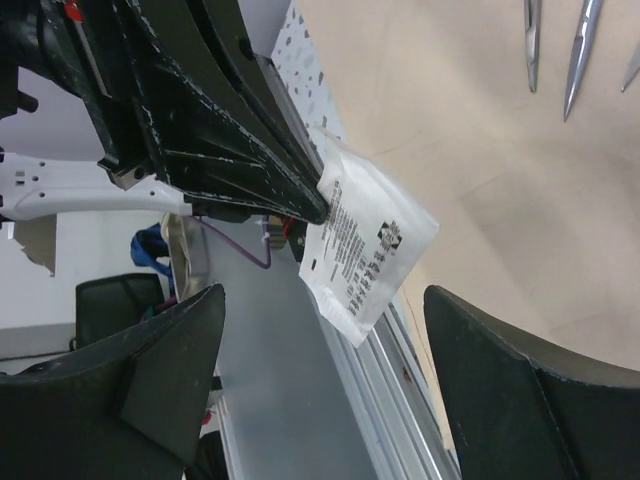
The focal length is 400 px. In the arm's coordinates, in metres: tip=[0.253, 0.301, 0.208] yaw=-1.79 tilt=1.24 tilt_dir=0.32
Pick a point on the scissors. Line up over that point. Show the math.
Scissors: at (534, 55)
Spot straight below the gripper: (389, 291)
Error right in the image ≈ -0.014 m, after correcting for the viewing angle (in raw pixels, the point is right of the landing spot)
Error up in the image ≈ 0.159 m
Image right, in the arm's axes = (cos(yaw), sin(yaw)) = (cos(-1.79), sin(-1.79)) = (-0.217, -0.976)
Image up, in the arm's axes = (-sin(yaw), cos(yaw)) = (0.976, -0.217)
Move = error right × image right + error up × image up = -0.014 × (-0.217, -0.976) + 0.159 × (0.976, -0.217) = (0.158, -0.021) m
Goal = tip + move = (0.253, 0.301) + (0.158, -0.021) = (0.411, 0.280) m
Distance to move = √(0.158² + (-0.021)²) = 0.159 m
Lined up already (within 0.02 m)? 0.159 ≥ 0.02, so no
